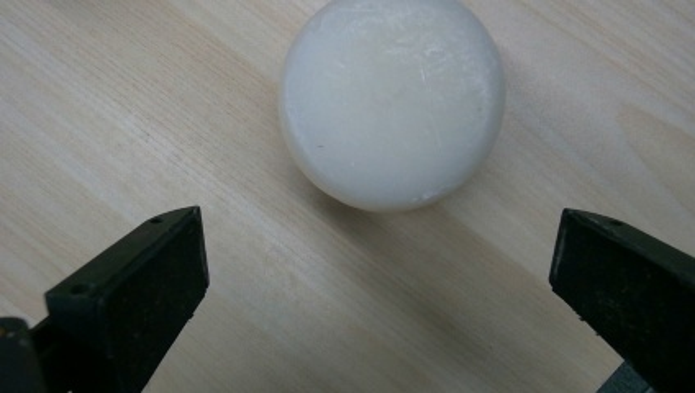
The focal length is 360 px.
- If you measured straight from the surface at (543, 234) to the surface at (41, 179) with a ruler, what would you get?
A) 20.4 cm
B) 10.3 cm
C) 14.5 cm
D) 7.3 cm
- A
- What's the depth to the surface at (543, 234)?
A) 12.8 cm
B) 6.2 cm
- A
- Straight-line distance, the surface at (327, 95) to the surface at (333, 352)?
A) 22.8 cm
B) 6.5 cm
C) 15.0 cm
D) 9.8 cm
- D
- What's the range from the camera to the surface at (41, 179)?
A) 15.2 cm
B) 27.0 cm
- A
